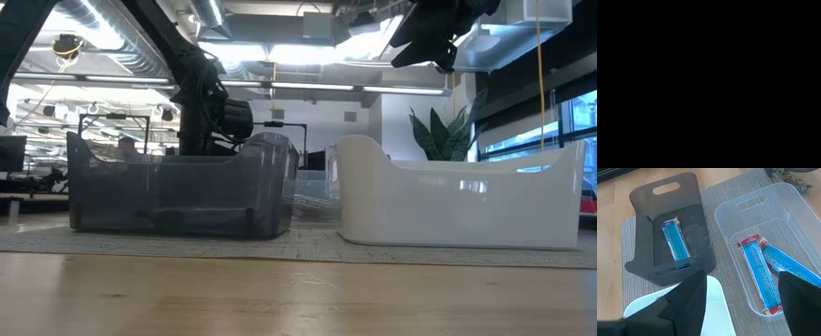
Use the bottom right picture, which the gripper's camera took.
three-part TCP move to the black tray at <645, 199>: 0.18 m left / 0.00 m up / 0.34 m forward.
